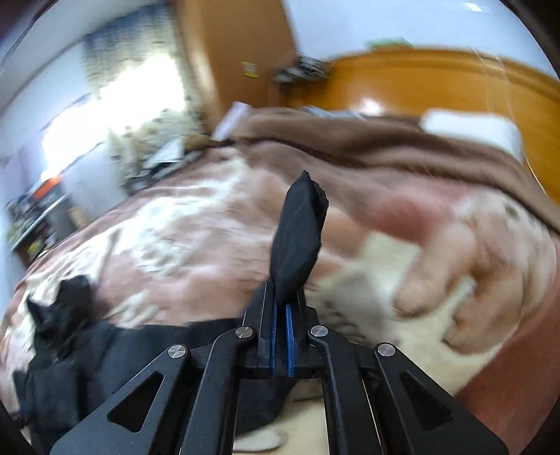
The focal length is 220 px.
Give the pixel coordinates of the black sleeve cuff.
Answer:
(298, 234)

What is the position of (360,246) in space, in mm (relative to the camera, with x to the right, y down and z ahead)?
(110, 15, 280)

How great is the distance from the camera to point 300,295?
10.0 cm

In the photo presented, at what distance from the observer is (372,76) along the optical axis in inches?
23.15

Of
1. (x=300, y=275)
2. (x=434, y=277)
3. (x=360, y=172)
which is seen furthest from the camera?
(x=360, y=172)

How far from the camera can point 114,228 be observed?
69.3 cm

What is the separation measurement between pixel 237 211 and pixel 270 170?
0.126m

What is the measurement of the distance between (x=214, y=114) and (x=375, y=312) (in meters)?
1.264

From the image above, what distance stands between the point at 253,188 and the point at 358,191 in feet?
0.919

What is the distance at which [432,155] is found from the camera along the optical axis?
0.986ft

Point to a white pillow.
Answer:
(472,129)

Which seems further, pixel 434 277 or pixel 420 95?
pixel 420 95

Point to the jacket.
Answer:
[87,350]

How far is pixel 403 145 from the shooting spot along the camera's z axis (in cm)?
35.8

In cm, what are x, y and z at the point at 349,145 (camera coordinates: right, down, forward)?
(15.3, -19.5, 42.2)

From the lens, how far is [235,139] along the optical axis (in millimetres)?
689

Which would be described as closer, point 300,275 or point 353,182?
point 300,275

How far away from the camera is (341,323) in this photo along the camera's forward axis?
0.800 feet

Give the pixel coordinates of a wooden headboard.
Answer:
[437, 83]

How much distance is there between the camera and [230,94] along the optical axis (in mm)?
912

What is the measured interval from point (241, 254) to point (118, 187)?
1783 mm
